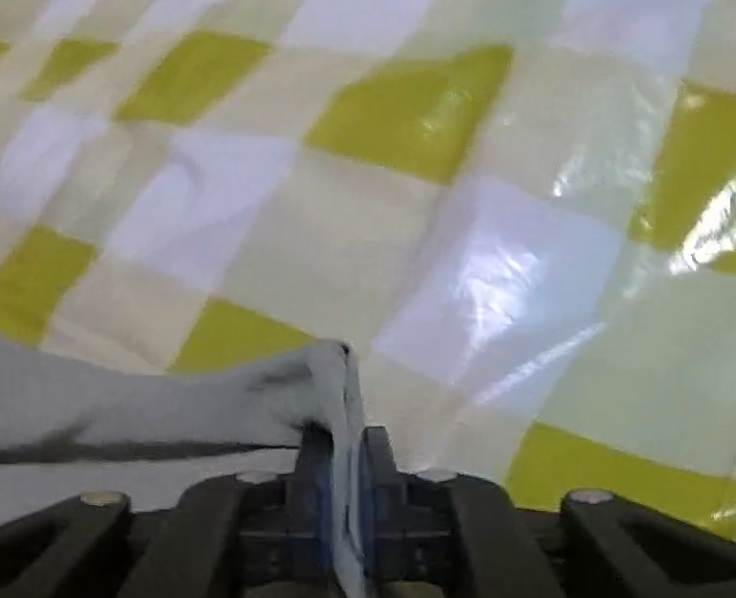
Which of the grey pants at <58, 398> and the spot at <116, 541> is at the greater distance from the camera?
the grey pants at <58, 398>
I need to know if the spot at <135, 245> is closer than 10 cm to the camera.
no
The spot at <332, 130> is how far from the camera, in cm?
around 23.2 cm
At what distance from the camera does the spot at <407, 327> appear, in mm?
around 181 mm
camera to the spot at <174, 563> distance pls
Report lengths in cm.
around 7.2 cm
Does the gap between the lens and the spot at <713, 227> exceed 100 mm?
yes
